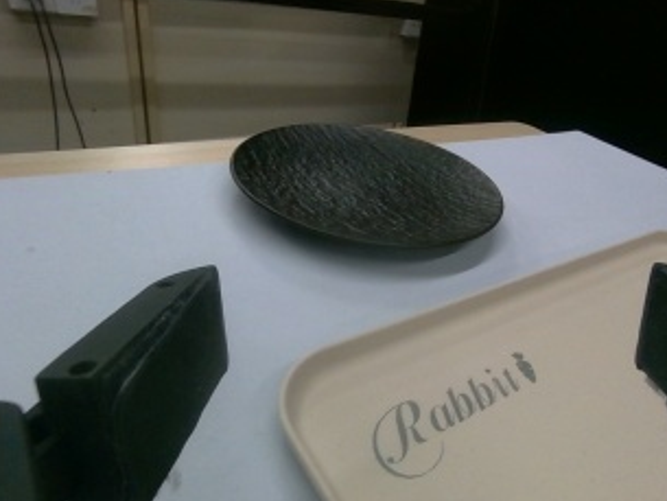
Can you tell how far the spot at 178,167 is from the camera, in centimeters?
around 38.6 cm
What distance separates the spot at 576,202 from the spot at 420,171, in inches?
around 6.2 in
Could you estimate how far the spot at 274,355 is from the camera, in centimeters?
around 23.0 cm
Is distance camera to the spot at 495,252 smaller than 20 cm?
no
